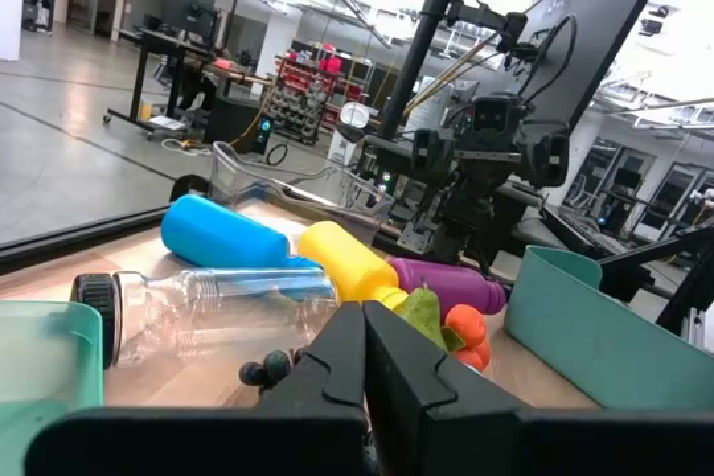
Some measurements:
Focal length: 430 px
Horizontal move in the image needed to bring the yellow bottle located at (365, 278) to the blue bottle located at (212, 237): left.
from the camera's view, the black lid located at (91, 291) is, relative to the yellow bottle located at (365, 278), on the left.
Relative to the blue bottle located at (212, 237), the black lid located at (91, 291) in camera depth is closer.
toward the black lid located at (91, 291), the camera-relative depth direction for the yellow bottle located at (365, 278): closer
